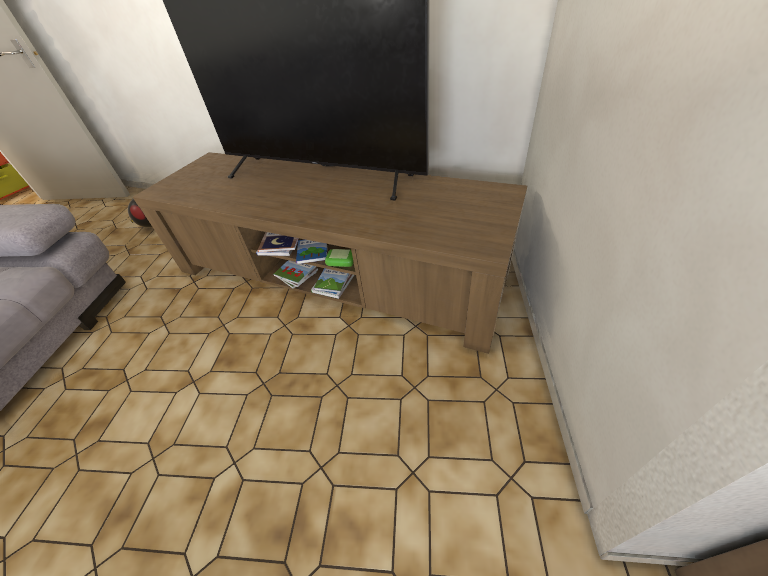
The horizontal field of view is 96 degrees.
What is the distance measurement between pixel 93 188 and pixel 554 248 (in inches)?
134.97

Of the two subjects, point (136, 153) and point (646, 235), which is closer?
point (646, 235)

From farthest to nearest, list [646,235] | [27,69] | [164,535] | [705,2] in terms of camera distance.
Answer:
[27,69], [164,535], [646,235], [705,2]

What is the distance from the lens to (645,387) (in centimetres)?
76.1

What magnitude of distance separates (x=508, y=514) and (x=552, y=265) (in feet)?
2.800

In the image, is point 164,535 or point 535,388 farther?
point 535,388

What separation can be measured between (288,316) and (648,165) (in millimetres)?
1495

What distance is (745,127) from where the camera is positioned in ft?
1.705

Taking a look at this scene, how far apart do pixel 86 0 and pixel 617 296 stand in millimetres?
2995

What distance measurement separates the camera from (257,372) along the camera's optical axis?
1.513 m

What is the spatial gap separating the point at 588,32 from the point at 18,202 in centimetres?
421.6

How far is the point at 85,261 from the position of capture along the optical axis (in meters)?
1.729

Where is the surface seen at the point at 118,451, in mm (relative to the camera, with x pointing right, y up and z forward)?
(-1000, -616, 1312)

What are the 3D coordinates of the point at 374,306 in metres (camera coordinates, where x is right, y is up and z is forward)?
(-0.043, -0.085, 1.594)

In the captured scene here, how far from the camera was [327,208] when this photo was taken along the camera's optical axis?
1.484 metres

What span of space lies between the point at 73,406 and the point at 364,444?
126.3cm

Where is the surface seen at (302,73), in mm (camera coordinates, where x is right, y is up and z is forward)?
(-327, 861, 1397)

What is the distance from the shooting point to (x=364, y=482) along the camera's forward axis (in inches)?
45.66

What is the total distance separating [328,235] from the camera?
1.366 meters

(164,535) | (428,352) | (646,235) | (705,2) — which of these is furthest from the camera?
(428,352)

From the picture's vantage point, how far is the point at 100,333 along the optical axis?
69.58 inches

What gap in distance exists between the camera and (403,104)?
132.5 centimetres

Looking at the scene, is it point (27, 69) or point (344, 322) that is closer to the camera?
point (344, 322)
